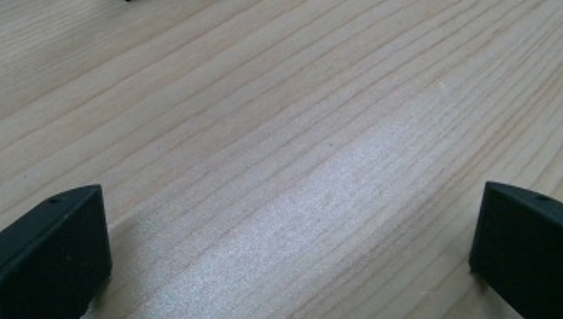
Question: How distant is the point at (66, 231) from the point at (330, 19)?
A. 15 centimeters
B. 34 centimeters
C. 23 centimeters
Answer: A

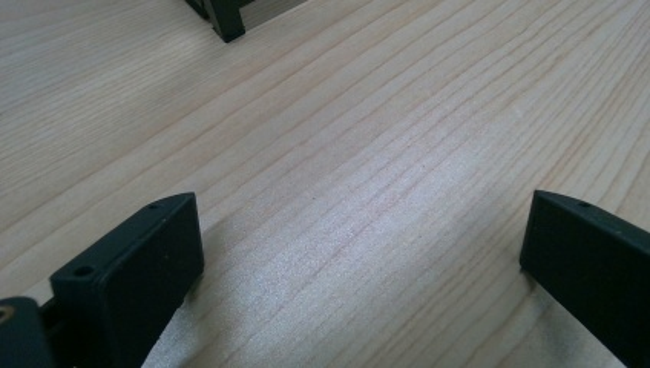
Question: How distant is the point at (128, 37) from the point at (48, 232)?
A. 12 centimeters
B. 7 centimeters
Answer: A

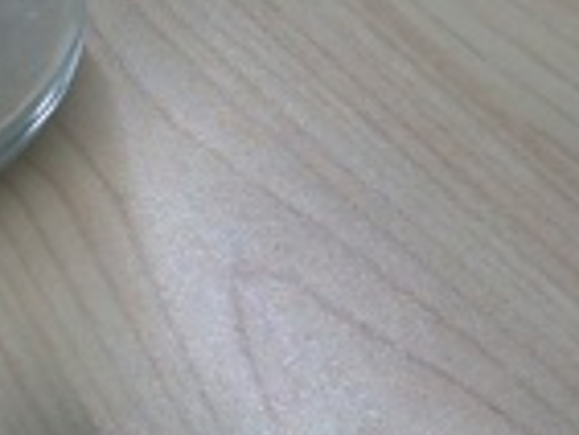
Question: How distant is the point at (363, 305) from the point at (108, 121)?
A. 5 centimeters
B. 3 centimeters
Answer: A

